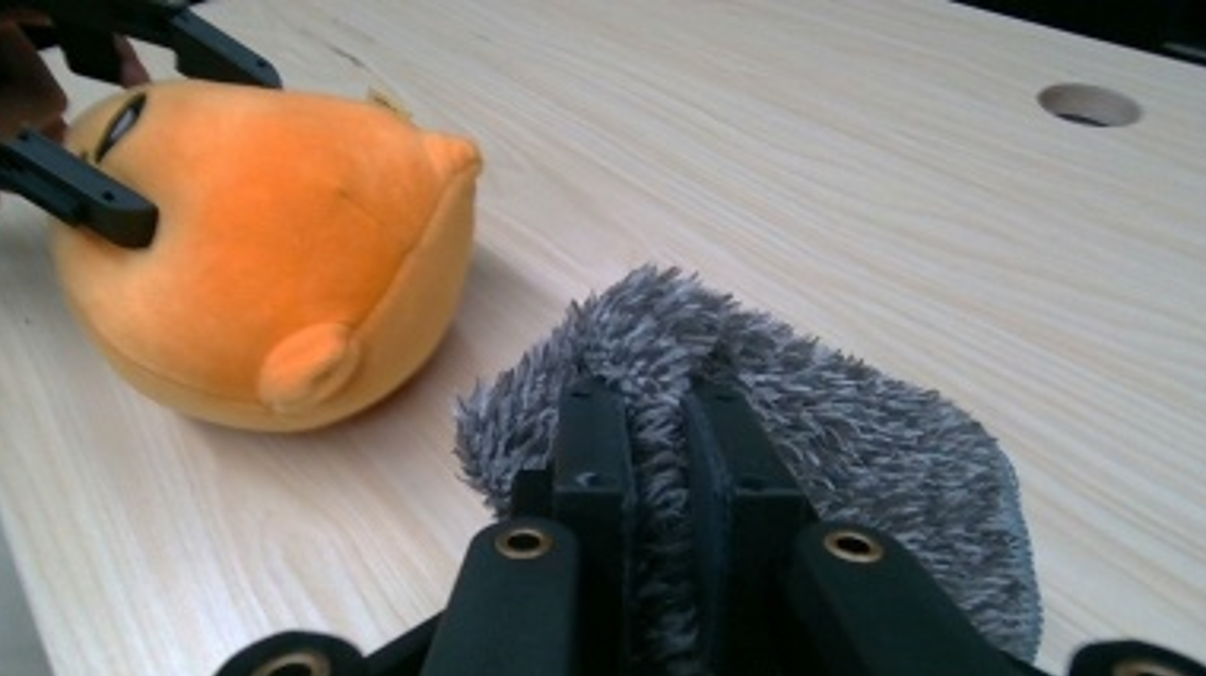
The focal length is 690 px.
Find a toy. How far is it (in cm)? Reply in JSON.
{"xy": [268, 239], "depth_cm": 20.0}
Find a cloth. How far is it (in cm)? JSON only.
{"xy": [890, 430], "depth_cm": 11.6}
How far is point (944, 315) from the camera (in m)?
0.27
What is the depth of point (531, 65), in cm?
43.8
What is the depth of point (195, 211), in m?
0.20
